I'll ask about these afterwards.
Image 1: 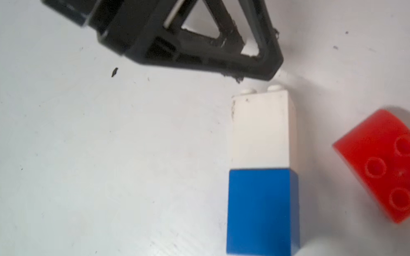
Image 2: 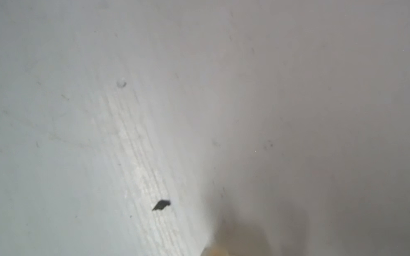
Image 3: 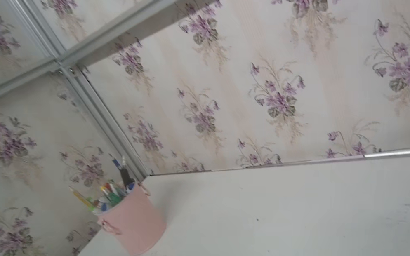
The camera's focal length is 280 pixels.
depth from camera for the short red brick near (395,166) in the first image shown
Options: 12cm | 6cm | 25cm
12cm
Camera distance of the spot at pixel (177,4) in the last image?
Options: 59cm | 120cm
59cm
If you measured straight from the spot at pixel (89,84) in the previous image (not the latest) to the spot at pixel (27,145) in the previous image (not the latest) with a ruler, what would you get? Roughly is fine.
4cm
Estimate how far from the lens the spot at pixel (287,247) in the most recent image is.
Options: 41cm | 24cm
41cm
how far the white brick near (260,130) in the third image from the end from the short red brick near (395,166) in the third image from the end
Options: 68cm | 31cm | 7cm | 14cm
7cm
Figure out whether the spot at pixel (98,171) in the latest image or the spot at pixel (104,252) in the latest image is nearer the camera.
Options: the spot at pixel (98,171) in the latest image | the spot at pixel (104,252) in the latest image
the spot at pixel (104,252) in the latest image
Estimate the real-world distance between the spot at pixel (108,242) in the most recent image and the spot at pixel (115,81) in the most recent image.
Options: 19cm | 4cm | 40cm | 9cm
40cm
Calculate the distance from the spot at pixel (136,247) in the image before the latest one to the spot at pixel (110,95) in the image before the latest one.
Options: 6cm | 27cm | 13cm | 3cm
6cm
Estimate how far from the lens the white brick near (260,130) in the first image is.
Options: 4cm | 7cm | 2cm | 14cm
14cm
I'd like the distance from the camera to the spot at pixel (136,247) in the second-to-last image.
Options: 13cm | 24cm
13cm
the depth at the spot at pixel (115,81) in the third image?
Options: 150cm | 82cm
82cm
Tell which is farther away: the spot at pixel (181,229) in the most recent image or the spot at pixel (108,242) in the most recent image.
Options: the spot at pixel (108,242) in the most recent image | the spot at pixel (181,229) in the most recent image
the spot at pixel (108,242) in the most recent image
